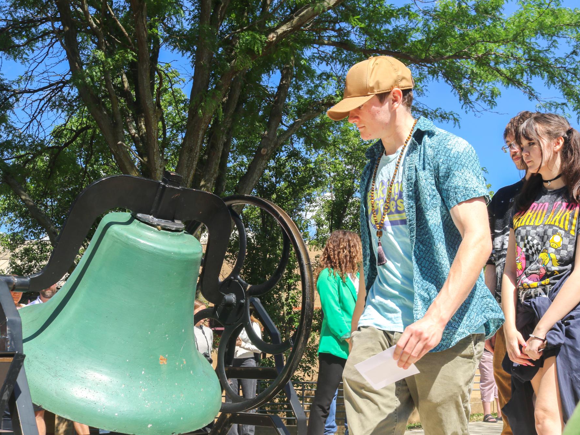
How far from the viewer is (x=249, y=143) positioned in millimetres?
12035

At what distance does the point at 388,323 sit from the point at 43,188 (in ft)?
31.4

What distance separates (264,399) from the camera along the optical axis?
2582 millimetres

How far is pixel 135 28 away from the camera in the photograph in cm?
805

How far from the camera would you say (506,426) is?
3.09 m

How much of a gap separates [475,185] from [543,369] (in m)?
0.92

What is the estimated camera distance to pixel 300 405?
2.83 metres

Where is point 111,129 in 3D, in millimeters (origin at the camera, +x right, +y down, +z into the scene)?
(-2717, -1341, 8965)

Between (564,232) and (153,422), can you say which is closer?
(153,422)

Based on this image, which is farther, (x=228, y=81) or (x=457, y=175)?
(x=228, y=81)

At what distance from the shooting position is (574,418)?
0.94ft

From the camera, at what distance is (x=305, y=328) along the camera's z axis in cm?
237

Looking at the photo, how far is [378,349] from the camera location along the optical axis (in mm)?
2156

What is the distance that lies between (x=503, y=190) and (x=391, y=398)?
1.58 metres

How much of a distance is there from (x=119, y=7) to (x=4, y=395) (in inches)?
366

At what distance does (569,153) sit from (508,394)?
4.29 feet

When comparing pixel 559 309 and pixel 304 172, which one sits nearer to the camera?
pixel 559 309

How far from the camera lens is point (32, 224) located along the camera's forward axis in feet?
38.9

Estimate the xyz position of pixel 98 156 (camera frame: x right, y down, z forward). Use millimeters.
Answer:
(-3734, -1197, 11486)

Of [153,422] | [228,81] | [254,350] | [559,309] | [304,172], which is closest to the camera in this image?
[153,422]

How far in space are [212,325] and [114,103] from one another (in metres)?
4.49

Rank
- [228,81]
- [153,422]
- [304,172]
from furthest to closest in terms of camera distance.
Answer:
[304,172]
[228,81]
[153,422]

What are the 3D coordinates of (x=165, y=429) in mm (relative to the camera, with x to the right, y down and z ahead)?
(-398, 678, 1882)
